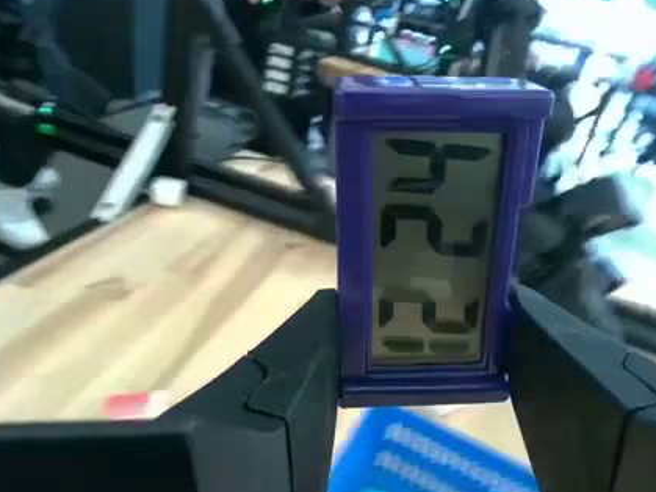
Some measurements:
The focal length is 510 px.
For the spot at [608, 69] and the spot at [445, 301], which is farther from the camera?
Between the spot at [445, 301] and the spot at [608, 69], the one that lies farther from the camera is the spot at [608, 69].

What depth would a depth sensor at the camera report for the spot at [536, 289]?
The camera is separated from the spot at [536, 289] by 37.0 cm.

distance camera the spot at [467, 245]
The spot at [467, 245] appears at a camera distance of 8.8 cm.

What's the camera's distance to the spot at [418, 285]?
The spot at [418, 285] is at a depth of 9.2 cm.

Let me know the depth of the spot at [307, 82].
Looking through the camera, the spot at [307, 82] is about 172.4 cm away.

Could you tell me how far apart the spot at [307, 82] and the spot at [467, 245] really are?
The distance of the spot at [307, 82] from the spot at [467, 245] is about 172.9 cm.

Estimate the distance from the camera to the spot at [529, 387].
The camera sees the spot at [529, 387] at a depth of 8.5 cm.

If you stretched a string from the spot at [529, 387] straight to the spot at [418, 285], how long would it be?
The 3D distance between the spot at [529, 387] and the spot at [418, 285] comes to 2.6 cm.

